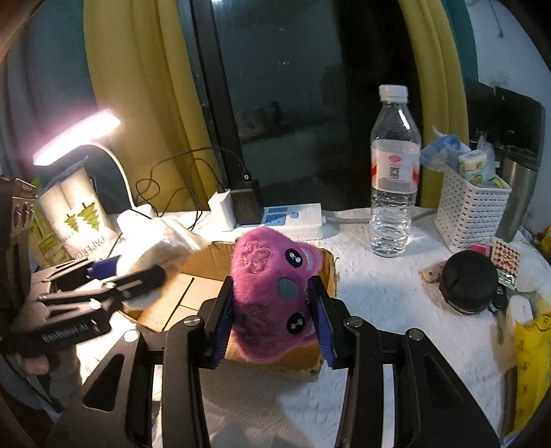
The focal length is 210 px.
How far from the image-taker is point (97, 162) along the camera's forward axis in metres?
0.473

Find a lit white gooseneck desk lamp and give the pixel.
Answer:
[77,138]

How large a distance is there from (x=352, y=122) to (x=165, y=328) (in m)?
0.810

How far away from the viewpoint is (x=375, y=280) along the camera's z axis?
0.808 ft

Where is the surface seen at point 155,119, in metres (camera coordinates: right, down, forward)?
(-0.298, -0.269, 0.433)

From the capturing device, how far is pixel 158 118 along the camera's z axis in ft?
1.442

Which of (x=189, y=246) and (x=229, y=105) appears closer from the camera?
(x=189, y=246)

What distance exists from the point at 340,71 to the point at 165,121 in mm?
604

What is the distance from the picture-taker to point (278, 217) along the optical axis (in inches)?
14.18

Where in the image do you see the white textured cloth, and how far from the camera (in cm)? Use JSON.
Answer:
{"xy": [389, 303], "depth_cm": 21.2}

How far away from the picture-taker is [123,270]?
0.473 ft

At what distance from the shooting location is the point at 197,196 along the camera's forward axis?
1.986 feet

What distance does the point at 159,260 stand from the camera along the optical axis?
0.475ft

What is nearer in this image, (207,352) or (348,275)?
(207,352)

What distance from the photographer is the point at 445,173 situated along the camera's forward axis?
0.804 feet

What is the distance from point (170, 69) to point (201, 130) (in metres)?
0.190

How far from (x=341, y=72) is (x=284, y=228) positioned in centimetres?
64.3

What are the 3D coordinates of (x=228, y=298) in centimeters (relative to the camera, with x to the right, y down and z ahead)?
(-2.1, 3.5, 9.6)

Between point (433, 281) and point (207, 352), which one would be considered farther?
point (433, 281)
